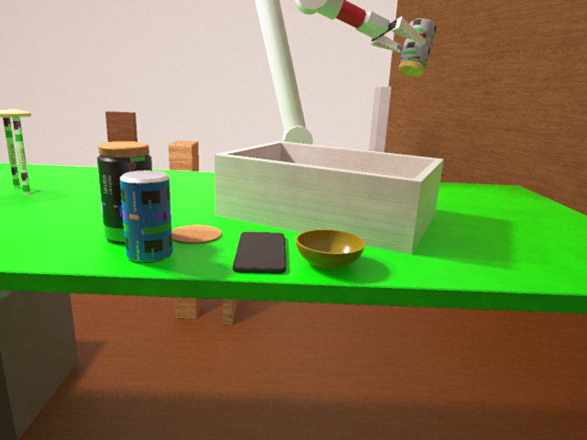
<question>Of the bowl near (x=329, y=245) and point (x=275, y=6), which lies nearer to the camera?</question>
<answer>The bowl near (x=329, y=245).</answer>
<question>Of the jar near (x=416, y=49) and the can near (x=147, y=215), which lies nearer to the camera?</question>
<answer>The can.</answer>
<question>Of the phone near (x=260, y=253) and point (x=234, y=336), which lies nearer to the camera?</question>
<answer>The phone near (x=260, y=253).</answer>
